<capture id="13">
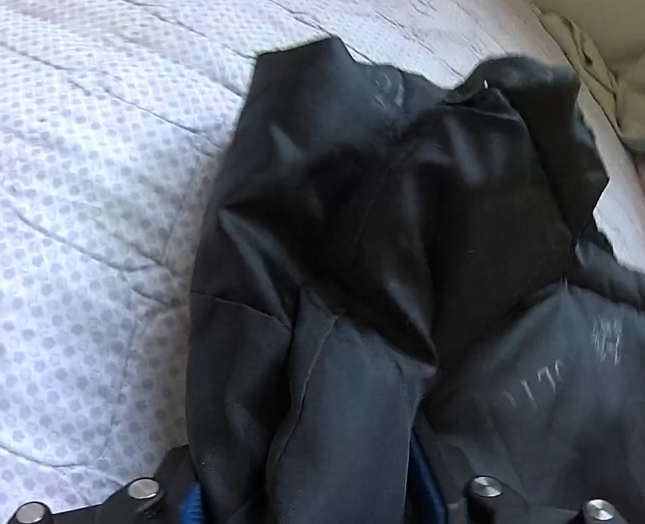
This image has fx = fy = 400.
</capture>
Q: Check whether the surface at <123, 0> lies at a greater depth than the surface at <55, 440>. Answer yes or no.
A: yes
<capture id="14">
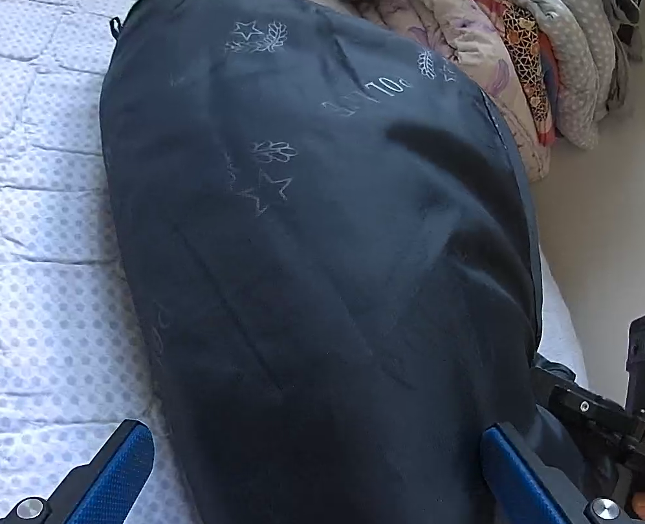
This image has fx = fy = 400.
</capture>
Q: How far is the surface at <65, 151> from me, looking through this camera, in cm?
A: around 19.1 cm
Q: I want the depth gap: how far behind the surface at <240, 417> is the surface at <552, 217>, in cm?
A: around 83.3 cm
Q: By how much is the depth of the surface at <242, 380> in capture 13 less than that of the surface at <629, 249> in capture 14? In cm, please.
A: 70.7 cm
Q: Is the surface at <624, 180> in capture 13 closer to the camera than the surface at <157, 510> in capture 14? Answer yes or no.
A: no
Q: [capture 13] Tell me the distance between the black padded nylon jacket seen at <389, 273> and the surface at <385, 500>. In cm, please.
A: around 5.6 cm
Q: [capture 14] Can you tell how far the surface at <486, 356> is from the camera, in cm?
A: around 12.4 cm
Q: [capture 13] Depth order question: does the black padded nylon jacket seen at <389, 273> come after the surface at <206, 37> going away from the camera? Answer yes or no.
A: no
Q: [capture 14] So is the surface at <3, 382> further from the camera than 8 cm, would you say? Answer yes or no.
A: yes
